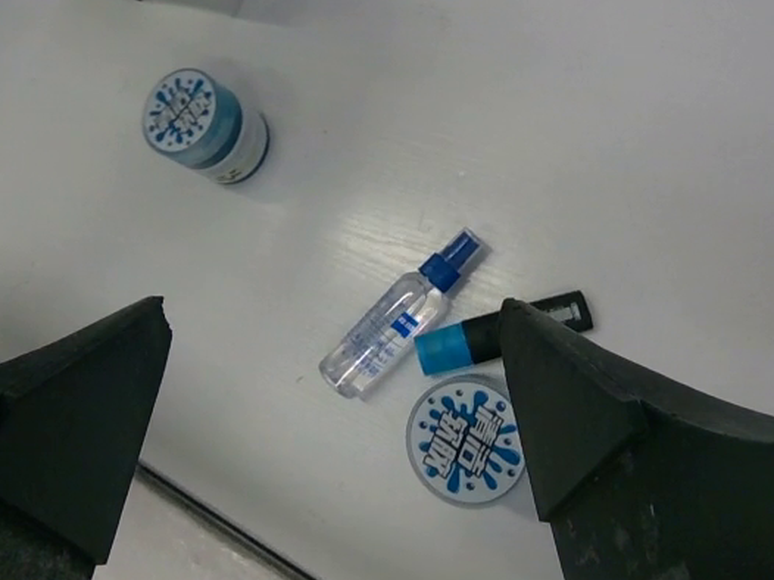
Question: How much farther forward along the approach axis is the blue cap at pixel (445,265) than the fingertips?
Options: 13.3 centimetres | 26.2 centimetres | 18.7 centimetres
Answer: 13.3 centimetres

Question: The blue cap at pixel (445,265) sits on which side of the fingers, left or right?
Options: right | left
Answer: right

